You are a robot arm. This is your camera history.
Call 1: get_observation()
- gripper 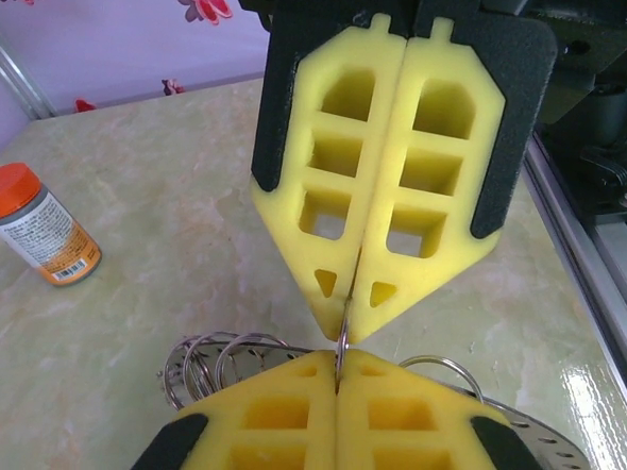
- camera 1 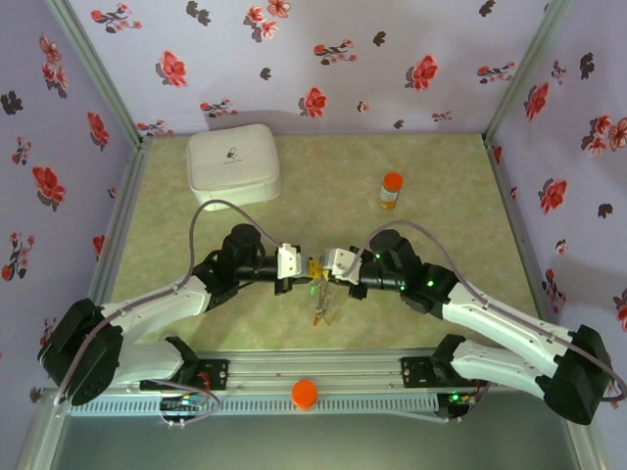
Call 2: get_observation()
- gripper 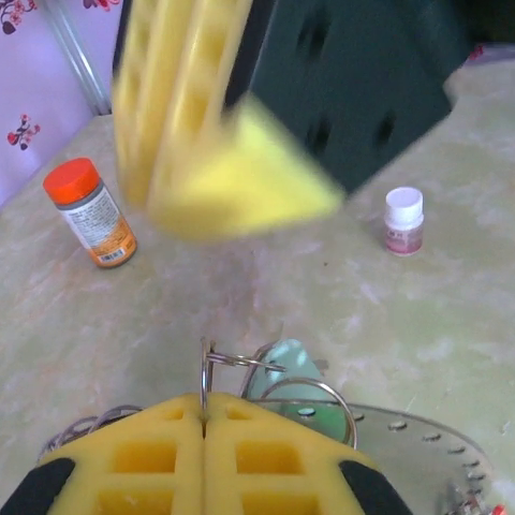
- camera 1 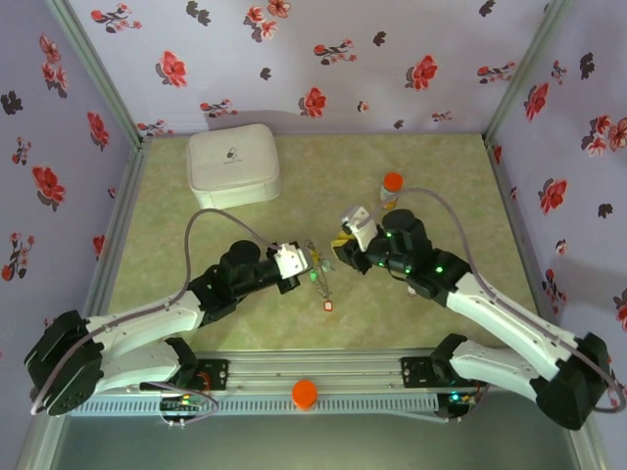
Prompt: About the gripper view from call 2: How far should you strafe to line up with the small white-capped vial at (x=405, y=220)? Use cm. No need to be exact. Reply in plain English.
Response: Maybe 15 cm to the right.

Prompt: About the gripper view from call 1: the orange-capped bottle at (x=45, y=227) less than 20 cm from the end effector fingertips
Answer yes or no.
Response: No

